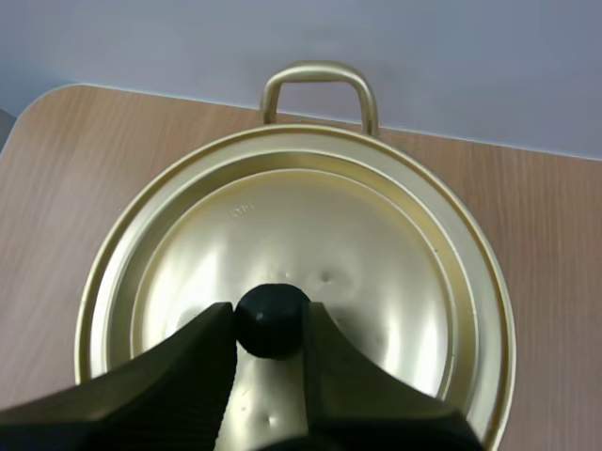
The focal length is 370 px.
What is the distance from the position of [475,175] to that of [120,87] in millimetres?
260

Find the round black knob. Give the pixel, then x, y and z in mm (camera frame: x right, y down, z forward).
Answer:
(271, 318), at (-12, 31, 118)

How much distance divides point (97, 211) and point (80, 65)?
104 mm

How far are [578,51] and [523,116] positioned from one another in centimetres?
5.2

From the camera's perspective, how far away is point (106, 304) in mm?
151

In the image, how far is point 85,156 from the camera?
26.4cm

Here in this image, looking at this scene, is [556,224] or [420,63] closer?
[420,63]

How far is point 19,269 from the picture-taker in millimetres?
248

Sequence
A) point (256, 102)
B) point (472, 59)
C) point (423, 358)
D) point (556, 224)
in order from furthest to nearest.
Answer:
point (256, 102) → point (556, 224) → point (472, 59) → point (423, 358)

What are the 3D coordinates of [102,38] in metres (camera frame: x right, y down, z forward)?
(-0.124, -0.112, 0.219)

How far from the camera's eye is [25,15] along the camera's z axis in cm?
21.3

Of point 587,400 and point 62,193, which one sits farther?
point 62,193

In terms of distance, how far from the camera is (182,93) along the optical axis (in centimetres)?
26.1

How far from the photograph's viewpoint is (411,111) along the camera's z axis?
0.726ft

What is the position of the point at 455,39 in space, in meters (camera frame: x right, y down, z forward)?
(0.066, -0.082, 0.161)

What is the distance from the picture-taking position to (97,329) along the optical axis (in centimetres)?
14.9

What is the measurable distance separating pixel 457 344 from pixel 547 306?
0.102 metres

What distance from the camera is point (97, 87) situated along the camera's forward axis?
27.8 cm
